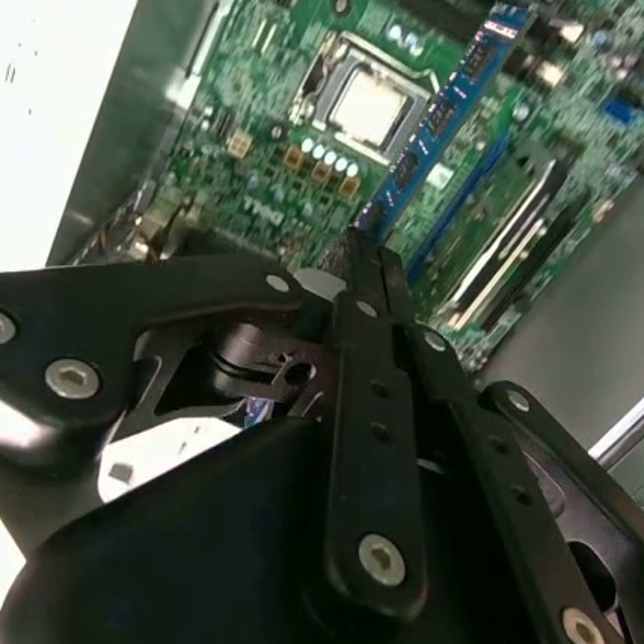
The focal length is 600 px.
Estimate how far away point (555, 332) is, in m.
0.358
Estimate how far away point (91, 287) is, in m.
0.090
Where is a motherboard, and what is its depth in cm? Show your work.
Pixel: (338, 49)
Endpoints: (211, 46), (618, 194)
Size in pixels = sqrt((618 - 211)^2 + (194 - 46)^2) = 433 px
Real size ≈ 24.8 cm
Depth = focal length * real size / size in pixels = 600 * 24.8 / 433 = 34.4 cm
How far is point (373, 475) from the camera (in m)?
0.077
